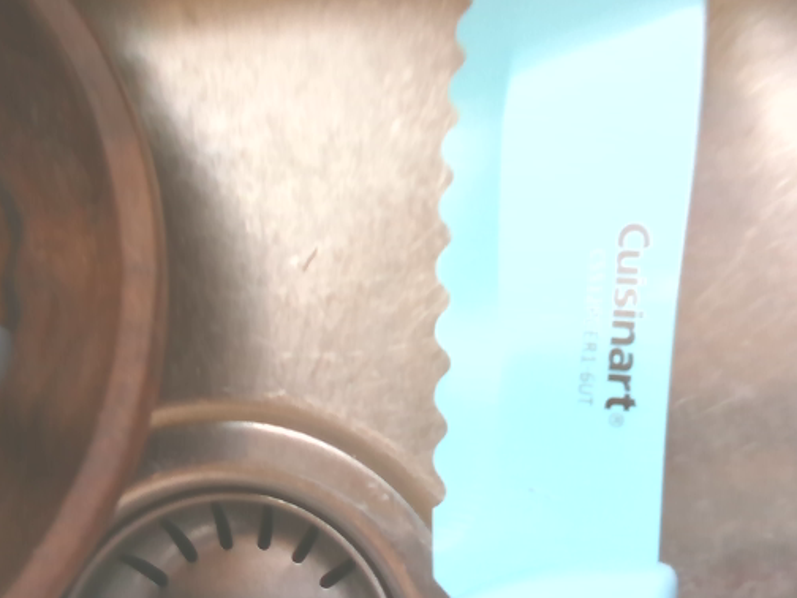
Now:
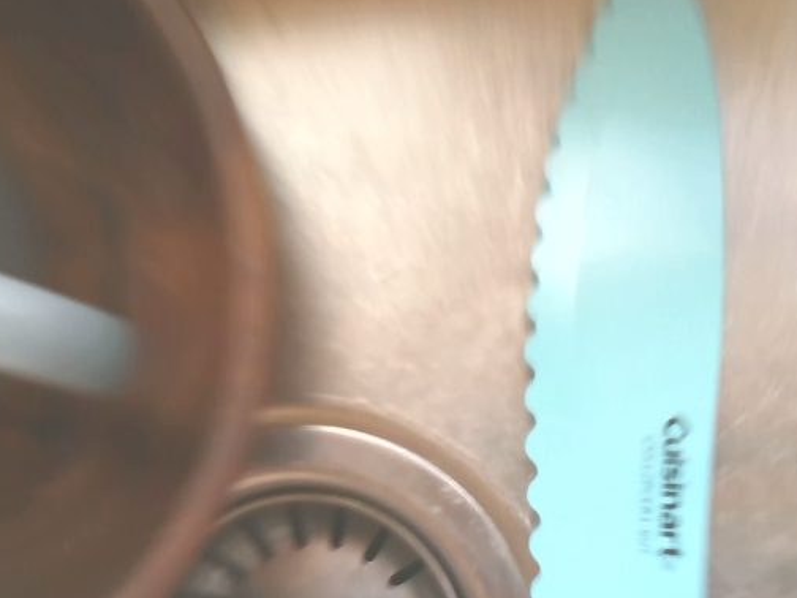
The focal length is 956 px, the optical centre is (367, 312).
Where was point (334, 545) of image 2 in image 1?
[263, 544]
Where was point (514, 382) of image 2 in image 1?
[439, 368]
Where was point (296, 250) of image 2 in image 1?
[213, 239]
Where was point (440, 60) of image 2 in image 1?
[358, 39]
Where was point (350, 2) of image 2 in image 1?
out of view
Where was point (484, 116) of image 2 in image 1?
[405, 96]
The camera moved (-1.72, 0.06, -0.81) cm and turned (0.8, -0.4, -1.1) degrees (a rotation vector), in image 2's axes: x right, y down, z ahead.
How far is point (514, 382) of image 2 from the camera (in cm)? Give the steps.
In image 1: (439, 368)
Lens distortion: small
Corrected for the turn = (439, 368) rotated by (-0.8, 0.4, 1.1) degrees = (445, 383)
Shift in x = 445 - 514 = -69 px
Pixels from centre = 445 - 367 = 78 px
Depth = (focal length · move right - pixels from centre · move ahead) / shift = (956 · (-1.72) - 78 · (-0.81)) / (-69) = (-1644.32 - (-63.18)) / (-69) = -1581.14 / (-69) = 22.9 cm
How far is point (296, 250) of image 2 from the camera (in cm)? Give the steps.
In image 1: (213, 239)
Lens distortion: small
Corrected for the turn = (213, 239) rotated by (-0.8, 0.4, 1.1) degrees = (221, 250)
Shift in x = 221 - 296 = -75 px
Pixels from centre = 221 - 367 = -146 px
Depth = (focal length · move right - pixels from centre · move ahead) / shift = (956 · (-1.72) - (-146) · (-0.81)) / (-75) = (-1644.32 - 118.26) / (-75) = -1762.58 / (-75) = 23.5 cm
